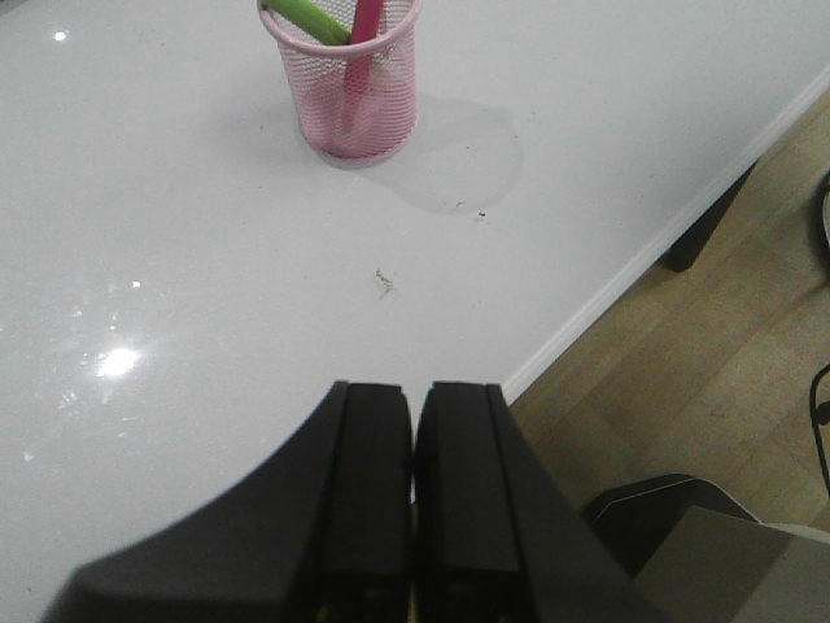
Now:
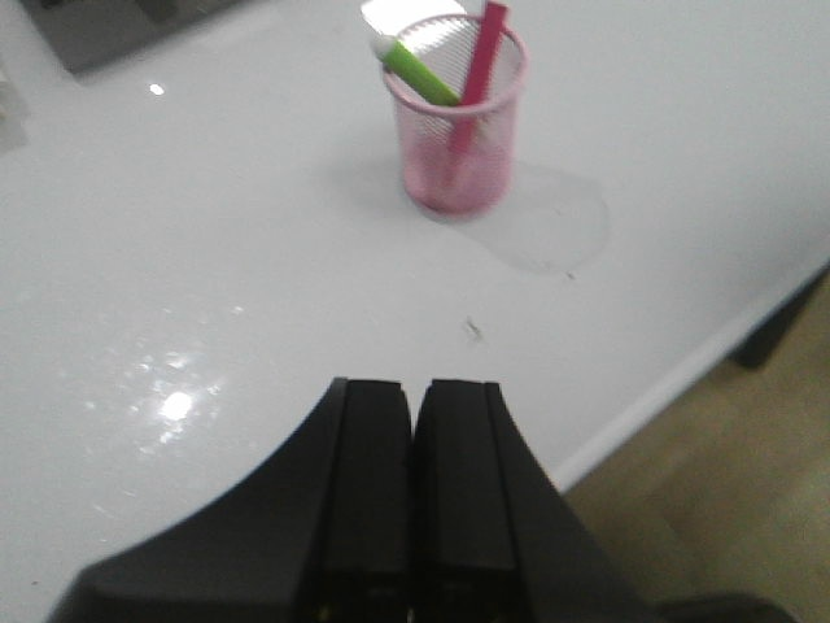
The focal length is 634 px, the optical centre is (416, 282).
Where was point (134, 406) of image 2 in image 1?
[35, 399]
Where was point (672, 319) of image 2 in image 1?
[584, 251]
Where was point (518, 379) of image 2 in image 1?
[433, 327]
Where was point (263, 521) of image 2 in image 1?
on the gripper
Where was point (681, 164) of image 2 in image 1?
[589, 84]
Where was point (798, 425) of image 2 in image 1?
[721, 315]
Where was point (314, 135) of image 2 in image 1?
[200, 80]
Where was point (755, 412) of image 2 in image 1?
[681, 307]
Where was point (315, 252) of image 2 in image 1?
[215, 212]
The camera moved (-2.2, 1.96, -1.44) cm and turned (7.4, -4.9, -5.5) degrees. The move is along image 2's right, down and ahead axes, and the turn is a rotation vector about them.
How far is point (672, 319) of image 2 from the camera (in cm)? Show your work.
Same point in image 1: (584, 251)
Lens distortion: small
Without the rotation = (584, 251) rotated by (-7.4, 4.9, 5.5) degrees = (643, 353)
Disparity in y = 353 - 319 = 34 px
Pixels from centre = 353 - 282 = 71 px
Depth = (focal length * move down - pixels from centre * move ahead) / disparity = (634 * 1.96 - 71 * (-1.44)) / 34 = (1242.64 - (-102.24)) / 34 = 1344.88 / 34 = 39.6 cm
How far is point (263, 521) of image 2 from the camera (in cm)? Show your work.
Same point in image 1: it moves with the camera, so can't triangulate
Estimated depth ~ 7.3 cm
